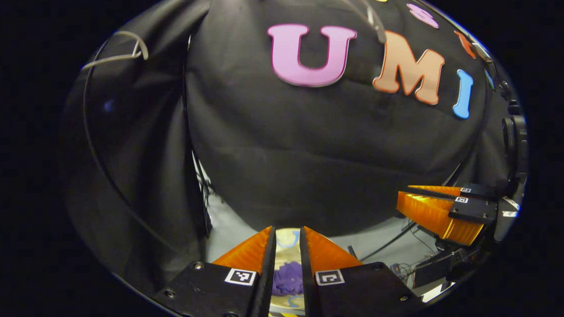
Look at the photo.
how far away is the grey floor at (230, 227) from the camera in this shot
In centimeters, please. 74.7 centimeters
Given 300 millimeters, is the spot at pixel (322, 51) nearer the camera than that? nope
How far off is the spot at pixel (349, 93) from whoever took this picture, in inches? 18.2 inches
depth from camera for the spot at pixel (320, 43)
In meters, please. 0.384 meters
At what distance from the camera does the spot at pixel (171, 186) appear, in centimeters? 52.6 centimeters
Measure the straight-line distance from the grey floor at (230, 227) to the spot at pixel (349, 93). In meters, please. 0.875 meters
